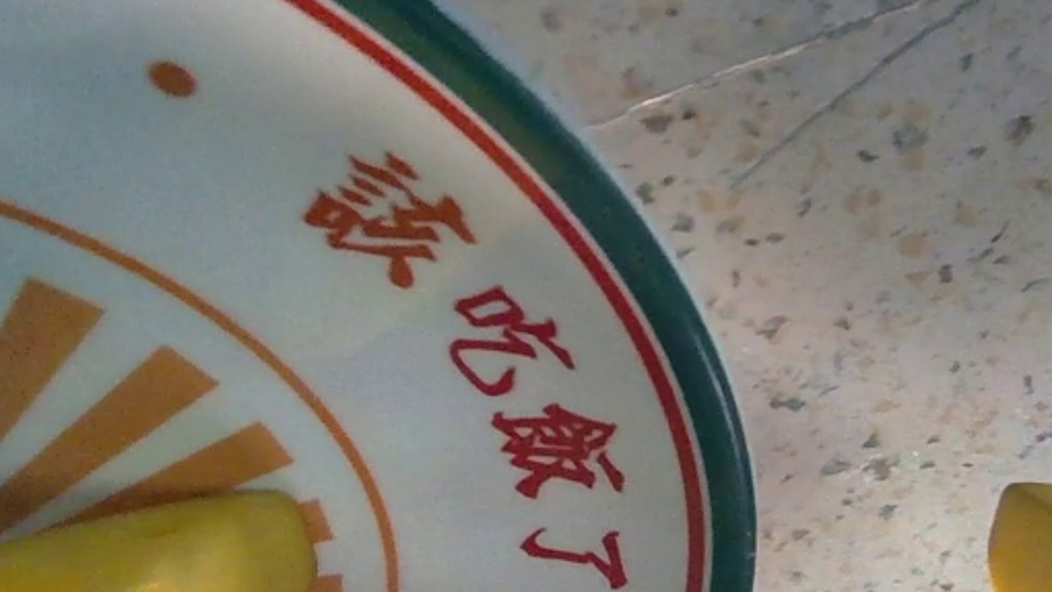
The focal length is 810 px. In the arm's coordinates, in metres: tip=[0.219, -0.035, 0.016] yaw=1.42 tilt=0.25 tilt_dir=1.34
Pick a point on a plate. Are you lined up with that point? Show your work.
Plate: pixel (289, 250)
Going straight down, the gripper lands at: (635, 517)
Gap right in the picture ≈ -0.032 m
Gap up in the picture ≈ 0.038 m
Picture right, in the arm's axes = (cos(yaw), sin(yaw)) = (cos(1.42), sin(1.42)) = (0.150, 0.989)
Picture up, in the arm's axes = (-sin(yaw), cos(yaw)) = (-0.989, 0.150)
Move = gap right × picture right + gap up × picture up = -0.032 × (0.150, 0.989) + 0.038 × (-0.989, 0.150) = (-0.042, -0.026) m
Target = tip + move = (0.219, -0.035) + (-0.042, -0.026) = (0.177, -0.061) m
Length of the move = √((-0.042)² + (-0.026)²) = 0.049 m
Lined up (within 0.02 m)? 0.049 ≥ 0.02, so no
